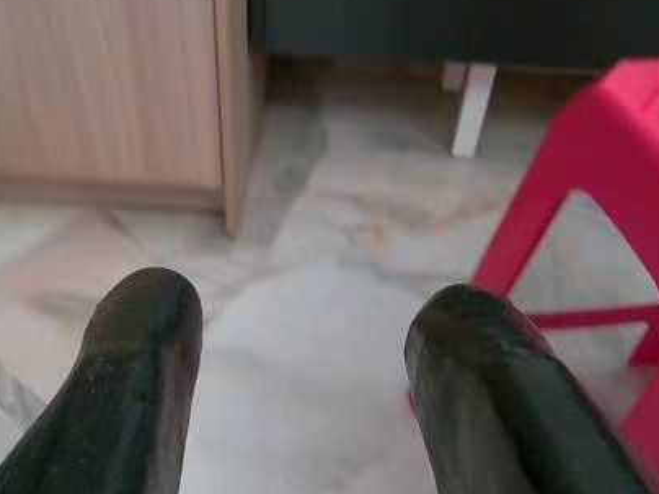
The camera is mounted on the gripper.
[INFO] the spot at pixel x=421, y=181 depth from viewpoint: 117.4 centimeters
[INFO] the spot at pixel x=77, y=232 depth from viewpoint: 100.7 centimeters
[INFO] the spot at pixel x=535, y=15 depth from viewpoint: 97.6 centimeters
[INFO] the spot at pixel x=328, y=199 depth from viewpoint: 111.7 centimeters
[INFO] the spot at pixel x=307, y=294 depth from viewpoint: 94.7 centimeters
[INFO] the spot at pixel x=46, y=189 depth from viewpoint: 99.1 centimeters
